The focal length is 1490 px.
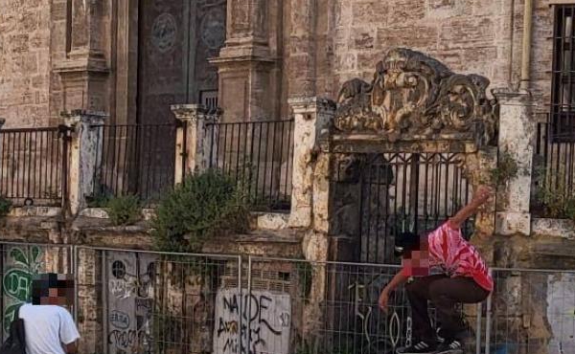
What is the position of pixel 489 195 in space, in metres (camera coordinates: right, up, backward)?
(1.57, -0.14, -11.72)

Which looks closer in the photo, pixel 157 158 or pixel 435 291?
pixel 435 291

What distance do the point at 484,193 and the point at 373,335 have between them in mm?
1412

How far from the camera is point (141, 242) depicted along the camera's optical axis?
14648 millimetres

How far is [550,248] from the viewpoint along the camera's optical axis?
1168cm

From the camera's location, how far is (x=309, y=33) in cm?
1660

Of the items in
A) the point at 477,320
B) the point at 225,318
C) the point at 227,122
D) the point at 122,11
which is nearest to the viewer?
the point at 477,320

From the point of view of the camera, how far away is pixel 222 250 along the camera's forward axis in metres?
13.7

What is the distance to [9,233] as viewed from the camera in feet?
52.4

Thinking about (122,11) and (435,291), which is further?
(122,11)

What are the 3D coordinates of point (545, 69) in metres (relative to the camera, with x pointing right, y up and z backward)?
(2.53, 1.06, -14.77)

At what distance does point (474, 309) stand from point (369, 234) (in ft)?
7.09

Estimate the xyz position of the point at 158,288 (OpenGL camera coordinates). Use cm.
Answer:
(-120, -104, -1388)

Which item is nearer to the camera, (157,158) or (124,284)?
(124,284)

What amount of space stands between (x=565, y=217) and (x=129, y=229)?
15.4 feet

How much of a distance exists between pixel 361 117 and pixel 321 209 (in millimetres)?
878

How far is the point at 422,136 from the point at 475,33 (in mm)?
3430

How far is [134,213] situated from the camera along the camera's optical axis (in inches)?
583

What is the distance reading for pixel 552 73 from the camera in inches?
581

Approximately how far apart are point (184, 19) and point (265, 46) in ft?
6.58

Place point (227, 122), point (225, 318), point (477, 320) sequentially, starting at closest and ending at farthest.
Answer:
point (477, 320), point (225, 318), point (227, 122)

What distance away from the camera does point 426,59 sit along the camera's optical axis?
39.9 ft

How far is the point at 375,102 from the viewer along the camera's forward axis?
12.5 meters
